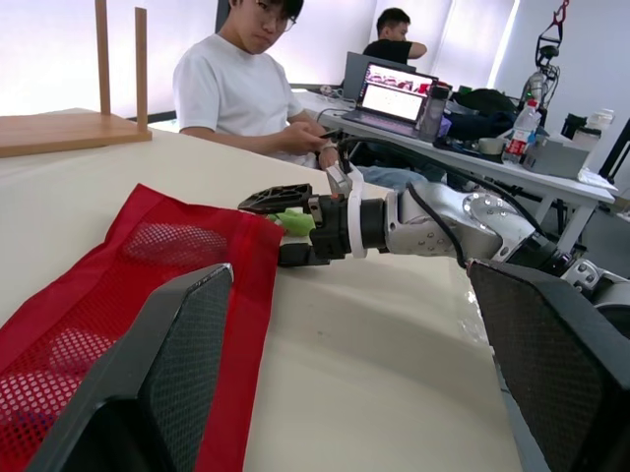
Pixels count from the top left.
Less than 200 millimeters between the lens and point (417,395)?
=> no
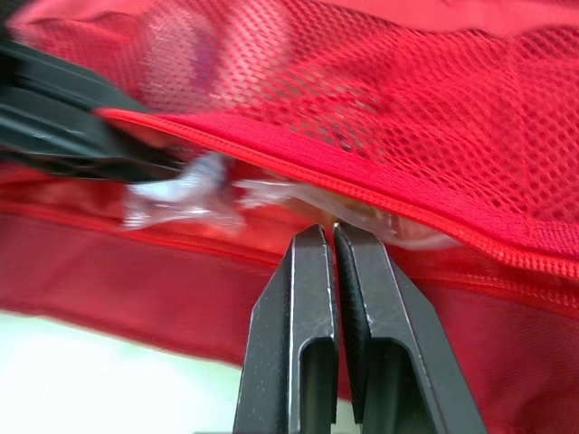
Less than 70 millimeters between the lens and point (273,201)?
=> no
